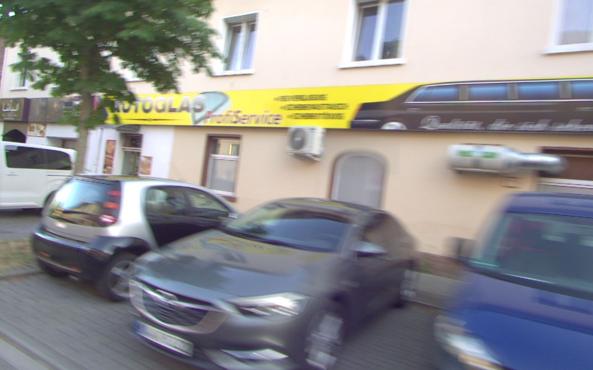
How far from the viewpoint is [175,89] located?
7579 millimetres

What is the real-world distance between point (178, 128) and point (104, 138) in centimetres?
398

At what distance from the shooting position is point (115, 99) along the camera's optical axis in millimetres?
7879

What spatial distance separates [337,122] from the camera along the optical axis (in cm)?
939

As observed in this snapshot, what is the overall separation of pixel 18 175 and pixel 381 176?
9.14 meters

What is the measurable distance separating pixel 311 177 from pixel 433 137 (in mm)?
3117

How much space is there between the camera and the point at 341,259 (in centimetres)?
356

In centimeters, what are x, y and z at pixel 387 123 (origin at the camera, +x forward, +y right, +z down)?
(867, 206, -133)

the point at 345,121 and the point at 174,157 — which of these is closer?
the point at 345,121

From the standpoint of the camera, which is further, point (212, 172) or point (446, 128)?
point (212, 172)

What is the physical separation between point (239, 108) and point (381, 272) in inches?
311

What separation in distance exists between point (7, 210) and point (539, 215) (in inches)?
516

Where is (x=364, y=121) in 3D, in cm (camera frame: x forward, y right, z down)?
(906, 158, -144)

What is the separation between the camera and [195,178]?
1201 cm

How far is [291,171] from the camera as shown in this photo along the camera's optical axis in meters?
10.2

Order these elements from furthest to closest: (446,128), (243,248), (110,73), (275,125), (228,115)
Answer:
1. (228,115)
2. (275,125)
3. (446,128)
4. (110,73)
5. (243,248)

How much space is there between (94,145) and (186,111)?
5148 millimetres

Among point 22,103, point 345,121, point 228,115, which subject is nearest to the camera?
point 345,121

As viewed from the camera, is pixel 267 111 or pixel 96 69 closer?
pixel 96 69

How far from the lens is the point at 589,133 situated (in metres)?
6.81

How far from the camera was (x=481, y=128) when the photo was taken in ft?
25.3

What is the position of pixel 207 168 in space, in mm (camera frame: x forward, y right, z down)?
(11986, -2776, -485)

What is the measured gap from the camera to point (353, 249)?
12.5 ft
